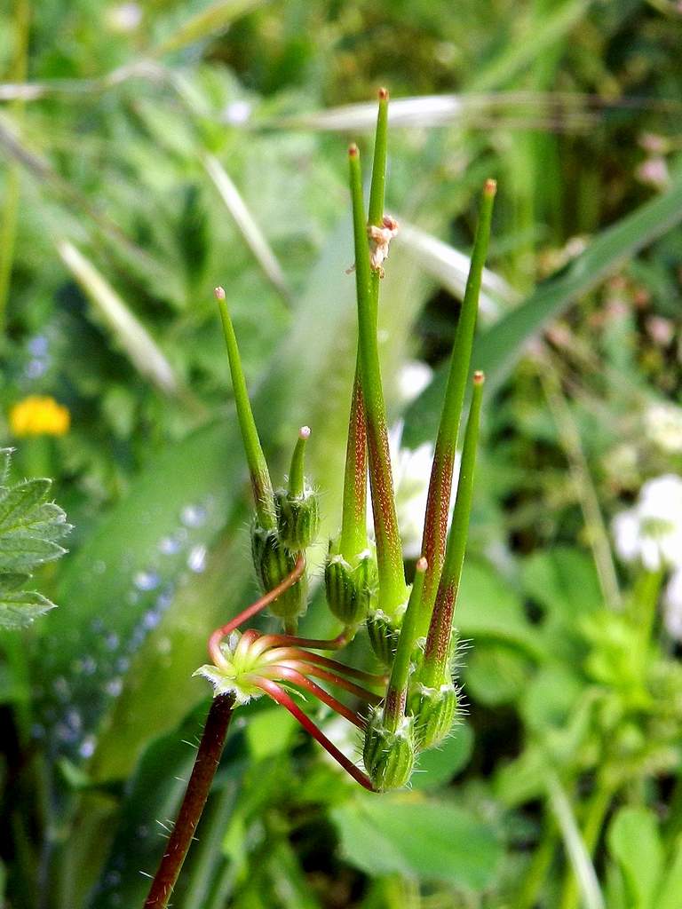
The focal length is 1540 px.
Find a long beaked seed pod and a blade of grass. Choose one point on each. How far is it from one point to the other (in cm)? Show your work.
Long beaked seed pod: pixel (374, 414), depth ~ 10.6 cm
Blade of grass: pixel (120, 320), depth ~ 22.2 cm
Gap across the image ~ 3.8 cm
Depth gap = 22.2 - 10.6 = 11.6 cm
Straight-line distance = sqrt(gap across the image**2 + depth gap**2) = sqrt(3.8**2 + 11.6**2) = 12.2 cm
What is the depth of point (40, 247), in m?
0.257
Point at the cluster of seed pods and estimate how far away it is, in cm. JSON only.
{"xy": [355, 558], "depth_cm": 11.1}
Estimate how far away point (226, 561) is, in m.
0.172
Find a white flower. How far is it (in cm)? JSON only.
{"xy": [413, 488], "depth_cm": 15.6}
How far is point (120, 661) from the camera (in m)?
0.174
